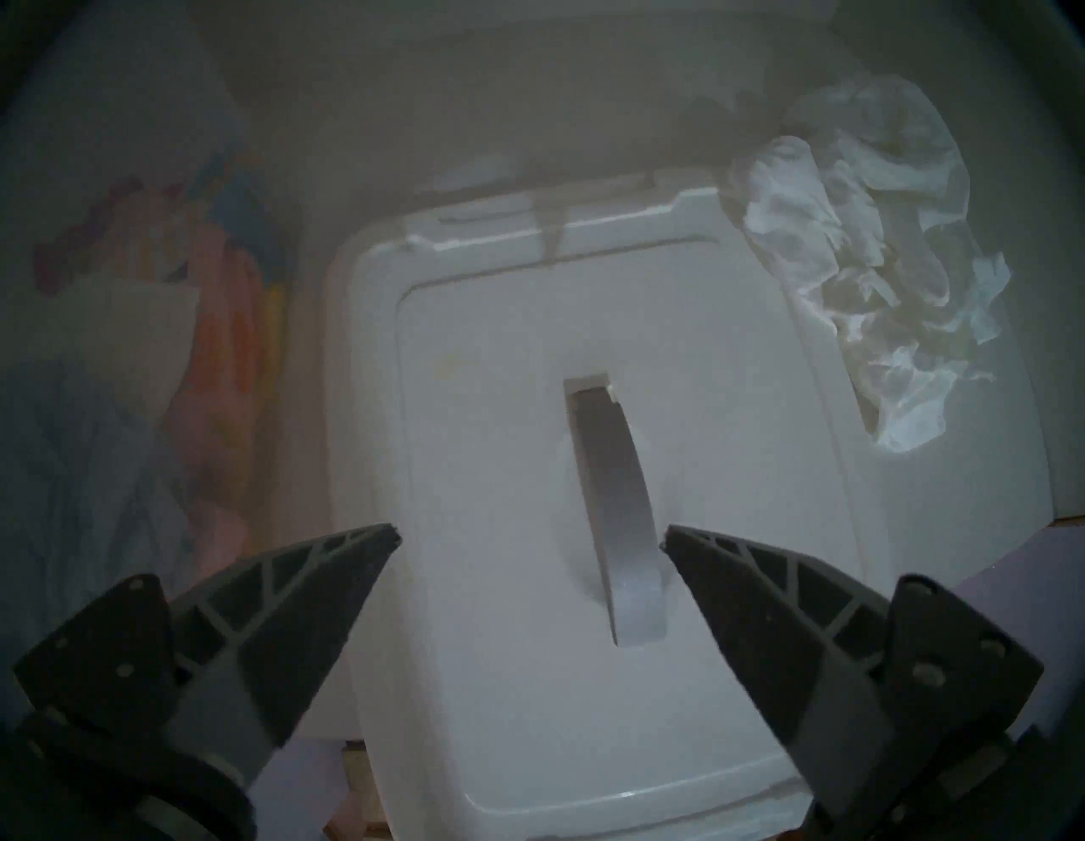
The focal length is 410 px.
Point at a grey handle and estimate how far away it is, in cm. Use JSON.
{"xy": [616, 499], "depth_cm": 18.8}
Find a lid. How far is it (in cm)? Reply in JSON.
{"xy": [499, 352], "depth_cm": 23.4}
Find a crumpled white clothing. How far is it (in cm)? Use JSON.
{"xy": [869, 304], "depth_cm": 21.1}
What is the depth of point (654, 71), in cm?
29.4
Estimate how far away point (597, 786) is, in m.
0.182
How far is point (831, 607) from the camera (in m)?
0.066
